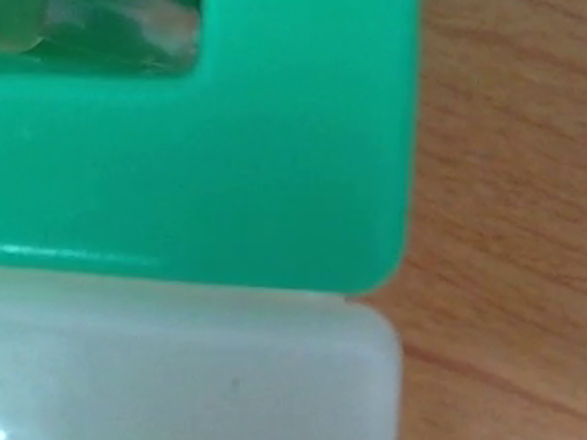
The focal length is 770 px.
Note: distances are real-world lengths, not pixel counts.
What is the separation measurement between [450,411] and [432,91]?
4.8 centimetres

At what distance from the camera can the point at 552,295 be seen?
0.367 feet

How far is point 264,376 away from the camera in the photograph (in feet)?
0.21

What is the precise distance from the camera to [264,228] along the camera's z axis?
0.206 ft

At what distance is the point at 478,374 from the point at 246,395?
0.06 metres

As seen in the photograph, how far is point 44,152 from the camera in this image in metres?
0.07

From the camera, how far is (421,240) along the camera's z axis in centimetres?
11.4

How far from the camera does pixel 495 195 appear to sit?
0.364ft

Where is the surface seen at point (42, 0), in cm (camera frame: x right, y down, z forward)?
(-3.5, -3.0, 10.5)

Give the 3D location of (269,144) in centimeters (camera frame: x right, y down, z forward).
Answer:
(-0.2, -0.6, 6.2)

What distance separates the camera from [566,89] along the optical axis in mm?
107

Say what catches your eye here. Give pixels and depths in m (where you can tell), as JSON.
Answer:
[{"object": "white bin", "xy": [238, 425], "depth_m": 0.065}, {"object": "green bin", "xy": [299, 132]}]

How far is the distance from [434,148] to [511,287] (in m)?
0.02

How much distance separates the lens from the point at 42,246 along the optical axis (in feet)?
0.22
